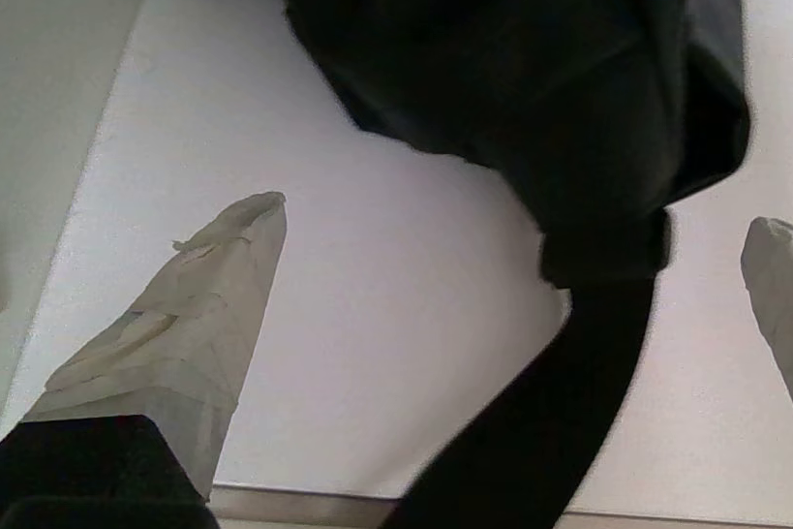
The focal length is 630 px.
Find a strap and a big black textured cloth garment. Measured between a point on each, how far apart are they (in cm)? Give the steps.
Strap: at (473, 516), depth: about 20.0 cm
Big black textured cloth garment: at (426, 15), depth: about 17.7 cm
Offset across the image: about 15.2 cm
Depth offset = 20.0 - 17.7 = 2.3 cm
Total distance = sqrt(offset across the image^2 + depth offset^2) = sqrt(15.2^2 + 2.3^2) = 15.4 cm
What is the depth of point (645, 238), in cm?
21.2
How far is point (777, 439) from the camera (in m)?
0.259
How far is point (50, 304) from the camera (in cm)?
18.8
